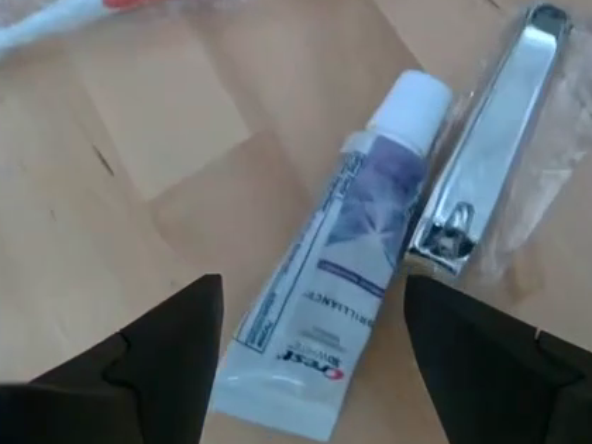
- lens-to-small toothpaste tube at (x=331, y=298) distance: 11 cm
